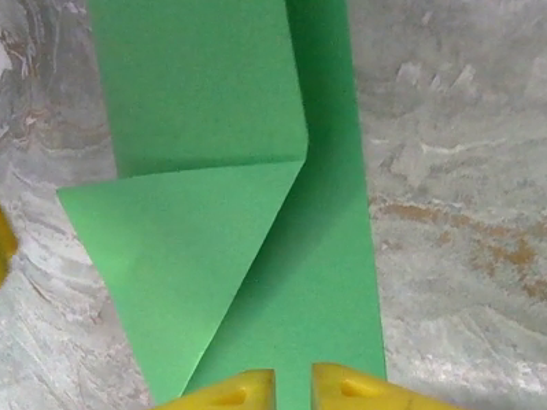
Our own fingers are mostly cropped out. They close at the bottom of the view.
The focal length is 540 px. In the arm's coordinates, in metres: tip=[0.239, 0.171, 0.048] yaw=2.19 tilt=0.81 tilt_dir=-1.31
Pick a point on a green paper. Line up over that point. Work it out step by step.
Green paper: pixel (233, 258)
Where the gripper would land: (403, 328)
Error right in the image ≈ -0.053 m
Error up in the image ≈ 0.007 m
Image right, in the arm's axes = (cos(yaw), sin(yaw)) = (cos(2.19), sin(2.19)) = (-0.580, 0.814)
Image up, in the arm's axes = (-sin(yaw), cos(yaw)) = (-0.814, -0.580)
Move = error right · image right + error up · image up = -0.053 · (-0.580, 0.814) + 0.007 · (-0.814, -0.580) = (0.025, -0.047) m
Target = tip + move = (0.239, 0.171) + (0.025, -0.047) = (0.264, 0.124) m
Distance to move = √(0.025² + (-0.047)²) = 0.053 m
Lined up already (within 0.02 m)? 0.053 ≥ 0.02, so no
